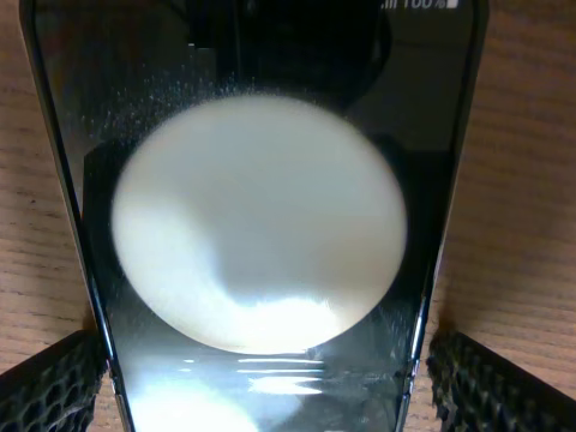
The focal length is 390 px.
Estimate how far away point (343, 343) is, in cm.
8.5
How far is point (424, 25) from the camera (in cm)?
5.9
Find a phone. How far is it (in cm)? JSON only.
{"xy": [135, 59], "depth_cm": 6.1}
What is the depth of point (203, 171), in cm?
6.7
